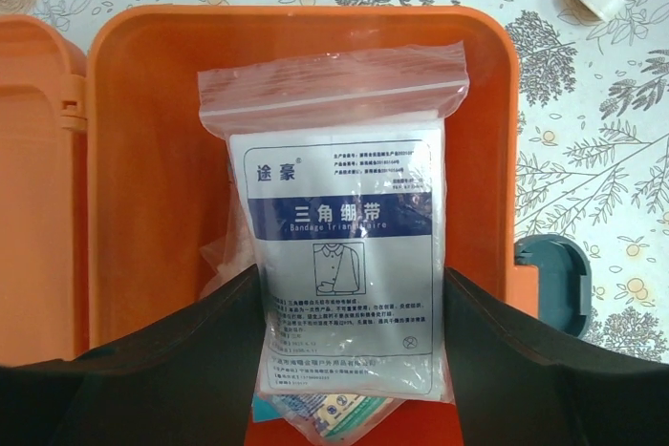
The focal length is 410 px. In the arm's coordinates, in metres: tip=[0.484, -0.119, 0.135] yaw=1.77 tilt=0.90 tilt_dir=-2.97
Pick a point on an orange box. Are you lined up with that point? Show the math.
Orange box: at (92, 185)
Going straight down, the gripper lands at: (354, 273)
Error right in the image ≈ -0.093 m
Error up in the image ≈ 0.031 m
Image right, in the arm's axes = (cos(yaw), sin(yaw)) = (cos(1.77), sin(1.77)) = (-0.198, 0.980)
Image up, in the arm's axes = (-sin(yaw), cos(yaw)) = (-0.980, -0.198)
Move = error right · image right + error up · image up = -0.093 · (-0.198, 0.980) + 0.031 · (-0.980, -0.198) = (-0.012, -0.097) m
New position = tip + move = (0.484, -0.119) + (-0.012, -0.097) = (0.472, -0.216) m
Distance to move = √((-0.012)² + (-0.097)²) = 0.098 m
Lined up (within 0.02 m)? 0.098 ≥ 0.02, so no
